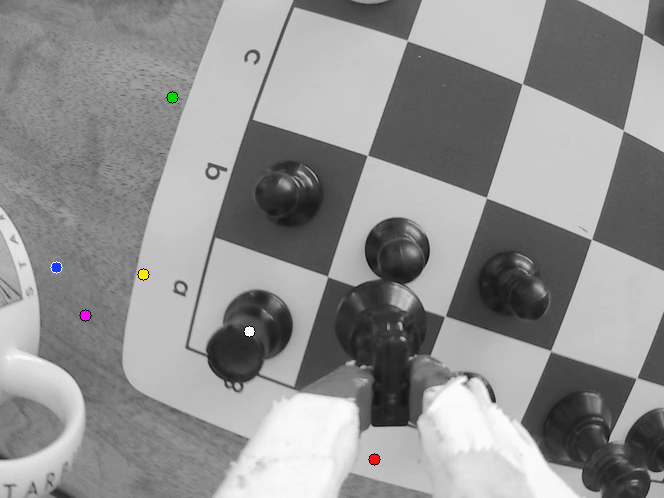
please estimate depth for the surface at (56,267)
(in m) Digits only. 0.174
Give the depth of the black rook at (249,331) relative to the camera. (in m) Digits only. 0.137
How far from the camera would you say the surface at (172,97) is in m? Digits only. 0.163
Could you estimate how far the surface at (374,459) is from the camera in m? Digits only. 0.173
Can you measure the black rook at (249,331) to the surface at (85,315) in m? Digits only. 0.074
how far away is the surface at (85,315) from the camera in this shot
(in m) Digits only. 0.175
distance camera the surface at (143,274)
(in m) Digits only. 0.170
